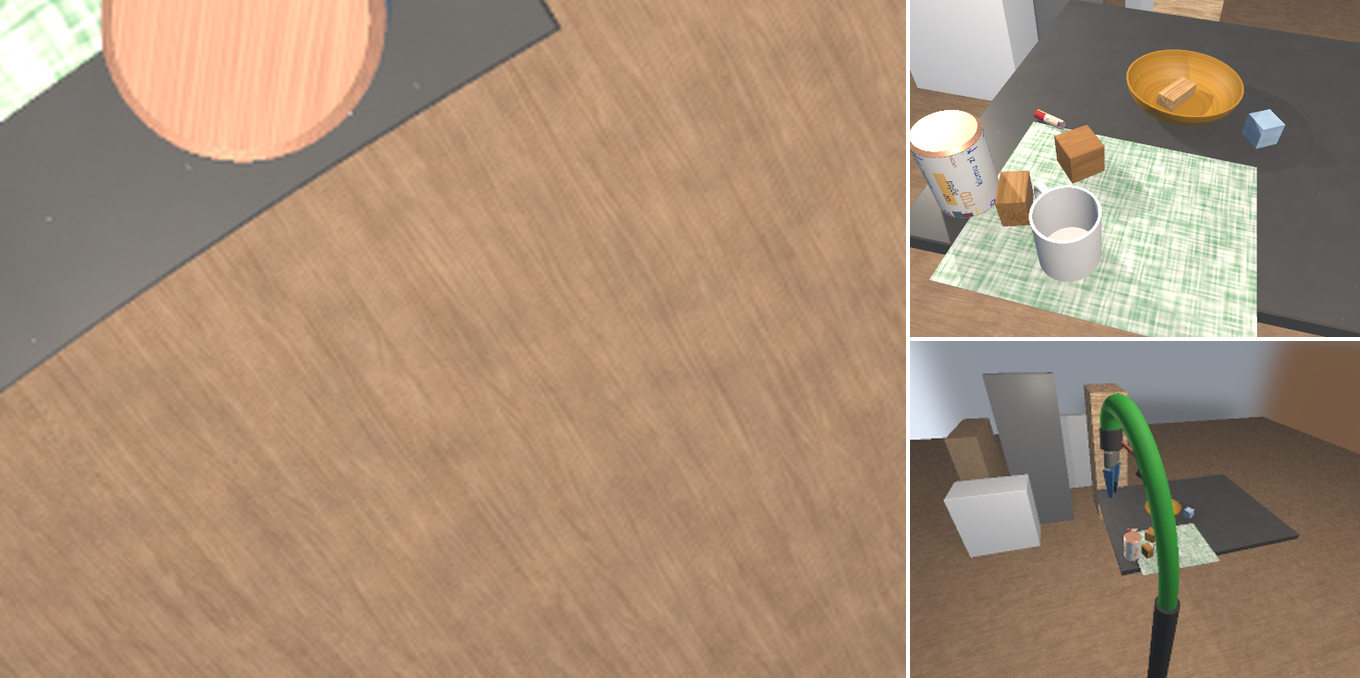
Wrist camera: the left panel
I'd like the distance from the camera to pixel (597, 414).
Approx. 1375 millimeters.
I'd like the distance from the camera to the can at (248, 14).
Approx. 294 millimeters.
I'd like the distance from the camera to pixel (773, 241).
Approx. 1298 millimeters.
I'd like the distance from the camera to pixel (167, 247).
Approx. 432 millimeters.
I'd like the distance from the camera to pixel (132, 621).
Approx. 1472 millimeters.
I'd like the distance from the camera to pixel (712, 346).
Approx. 1345 millimeters.
